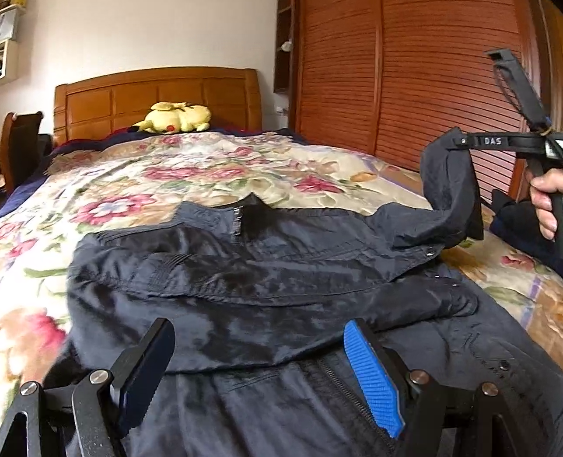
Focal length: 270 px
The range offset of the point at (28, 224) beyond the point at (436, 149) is 11.3 centimetres.
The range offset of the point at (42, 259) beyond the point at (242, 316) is 5.8 centimetres.
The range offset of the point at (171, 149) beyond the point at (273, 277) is 87.3 centimetres.
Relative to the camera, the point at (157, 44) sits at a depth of 132.9 centimetres.
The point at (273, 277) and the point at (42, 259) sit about 37.7 centimetres from each other.
